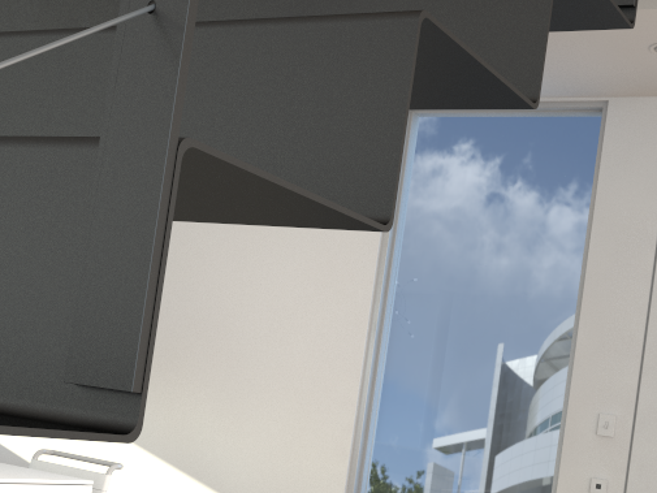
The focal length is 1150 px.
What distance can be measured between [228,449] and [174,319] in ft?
1.95

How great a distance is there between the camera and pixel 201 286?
183 inches

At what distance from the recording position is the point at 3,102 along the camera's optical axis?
1082 mm

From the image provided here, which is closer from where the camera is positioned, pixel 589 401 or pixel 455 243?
pixel 589 401

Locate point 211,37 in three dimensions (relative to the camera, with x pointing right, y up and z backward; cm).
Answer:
(-9, 17, -97)

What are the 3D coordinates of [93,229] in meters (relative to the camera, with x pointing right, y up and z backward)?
(-0.13, 0.01, -0.65)

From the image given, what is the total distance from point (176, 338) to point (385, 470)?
1.06 meters

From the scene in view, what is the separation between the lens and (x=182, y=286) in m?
4.70

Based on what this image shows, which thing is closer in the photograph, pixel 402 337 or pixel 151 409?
pixel 402 337

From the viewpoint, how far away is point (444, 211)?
4.24m

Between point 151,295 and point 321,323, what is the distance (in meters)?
3.71

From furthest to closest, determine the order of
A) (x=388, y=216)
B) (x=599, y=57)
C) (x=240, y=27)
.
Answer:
(x=599, y=57) → (x=240, y=27) → (x=388, y=216)

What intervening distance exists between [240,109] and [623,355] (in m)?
3.00

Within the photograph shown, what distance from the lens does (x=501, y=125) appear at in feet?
13.7

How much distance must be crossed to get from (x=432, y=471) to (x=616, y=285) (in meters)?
0.93

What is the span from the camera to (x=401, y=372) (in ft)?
13.8

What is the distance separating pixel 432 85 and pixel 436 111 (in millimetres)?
3298

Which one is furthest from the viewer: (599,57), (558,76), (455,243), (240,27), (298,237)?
(298,237)

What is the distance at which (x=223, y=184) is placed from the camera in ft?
2.47

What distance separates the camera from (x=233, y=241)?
461 cm

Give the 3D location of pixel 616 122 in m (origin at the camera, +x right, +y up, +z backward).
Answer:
(0.96, 0.41, -3.90)

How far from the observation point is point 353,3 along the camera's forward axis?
121 centimetres

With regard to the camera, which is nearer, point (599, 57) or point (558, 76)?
point (599, 57)
